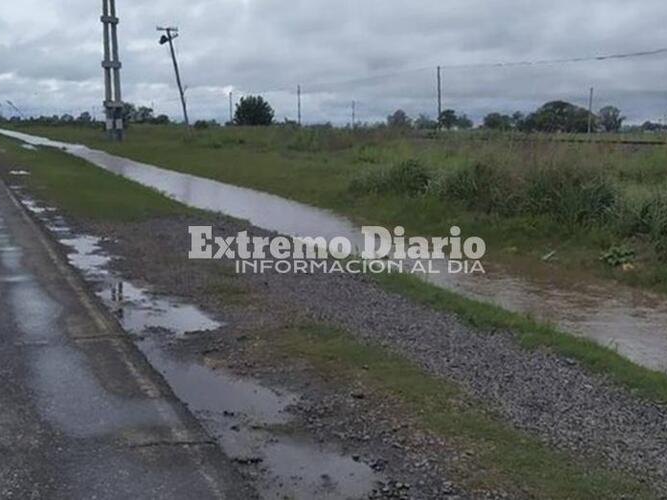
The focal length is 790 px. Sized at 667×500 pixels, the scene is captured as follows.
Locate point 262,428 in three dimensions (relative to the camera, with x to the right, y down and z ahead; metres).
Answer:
(-0.49, 1.23, 5.47)

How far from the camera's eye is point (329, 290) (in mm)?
10180

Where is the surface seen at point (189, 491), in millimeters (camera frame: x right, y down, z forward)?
(-802, 1345, 4407)

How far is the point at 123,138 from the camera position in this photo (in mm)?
62251

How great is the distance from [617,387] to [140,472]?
383 cm

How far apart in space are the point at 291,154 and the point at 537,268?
85.5ft

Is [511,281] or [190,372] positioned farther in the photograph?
[511,281]

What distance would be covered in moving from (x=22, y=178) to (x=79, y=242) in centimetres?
1627

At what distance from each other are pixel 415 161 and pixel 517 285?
9.09 meters

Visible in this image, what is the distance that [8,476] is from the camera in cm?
454

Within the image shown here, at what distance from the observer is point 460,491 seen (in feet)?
14.5

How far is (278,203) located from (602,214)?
35.8 feet

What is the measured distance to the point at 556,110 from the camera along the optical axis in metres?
28.8

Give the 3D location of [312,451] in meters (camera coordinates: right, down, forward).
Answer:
(-0.13, 1.29, 5.08)

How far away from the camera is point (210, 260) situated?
1240 centimetres

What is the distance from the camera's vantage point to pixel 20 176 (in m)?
29.5

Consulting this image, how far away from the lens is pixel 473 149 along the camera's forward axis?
19075 millimetres

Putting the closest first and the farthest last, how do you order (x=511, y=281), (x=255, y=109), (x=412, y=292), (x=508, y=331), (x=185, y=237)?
(x=508, y=331) < (x=412, y=292) < (x=511, y=281) < (x=185, y=237) < (x=255, y=109)

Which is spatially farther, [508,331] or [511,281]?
[511,281]

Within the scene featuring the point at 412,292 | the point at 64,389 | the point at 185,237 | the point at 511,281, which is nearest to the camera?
the point at 64,389

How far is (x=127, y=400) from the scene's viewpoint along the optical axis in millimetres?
5872

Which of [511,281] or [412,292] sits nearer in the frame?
[412,292]

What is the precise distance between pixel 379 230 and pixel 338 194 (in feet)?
16.6
